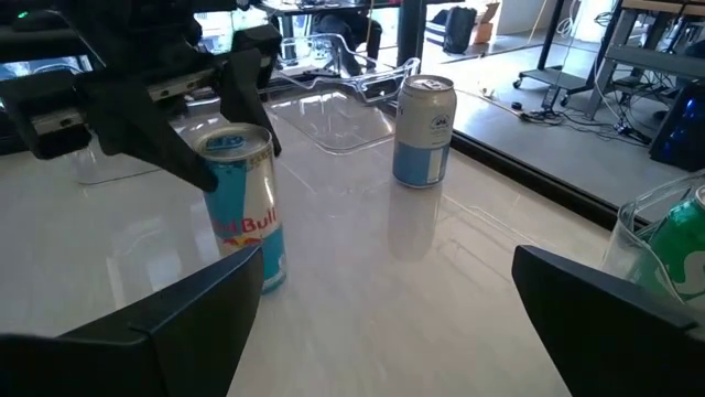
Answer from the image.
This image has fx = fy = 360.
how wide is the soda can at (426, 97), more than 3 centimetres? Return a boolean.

True

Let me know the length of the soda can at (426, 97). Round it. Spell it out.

Thirteen centimetres

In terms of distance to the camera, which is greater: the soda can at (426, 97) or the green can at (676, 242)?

The soda can

